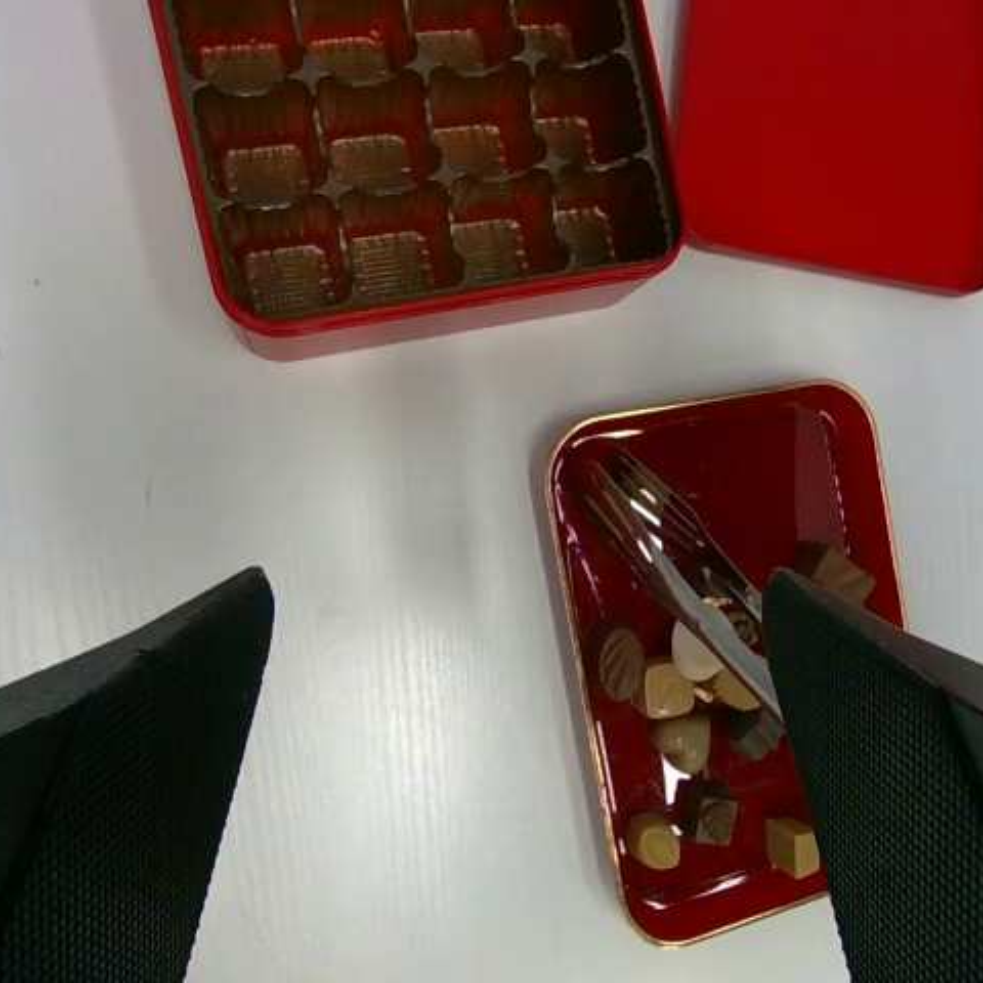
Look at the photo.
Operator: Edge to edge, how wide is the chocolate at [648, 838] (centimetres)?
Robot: 2.4 cm
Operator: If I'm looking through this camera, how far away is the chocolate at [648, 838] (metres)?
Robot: 0.356 m
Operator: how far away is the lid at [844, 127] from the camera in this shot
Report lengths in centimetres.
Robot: 39.8 cm
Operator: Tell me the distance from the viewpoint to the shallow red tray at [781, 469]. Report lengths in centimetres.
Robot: 38.9 cm
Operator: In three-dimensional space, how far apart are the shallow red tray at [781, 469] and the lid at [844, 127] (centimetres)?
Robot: 17.5 cm
